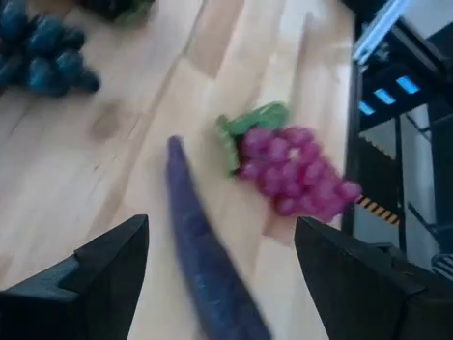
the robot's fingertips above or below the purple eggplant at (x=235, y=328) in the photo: Above.
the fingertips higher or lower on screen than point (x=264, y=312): Higher.
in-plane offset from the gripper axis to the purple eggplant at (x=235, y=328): Right: 0.01 meters / down: 0.10 meters.
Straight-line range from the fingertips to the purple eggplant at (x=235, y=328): 0.11 meters.
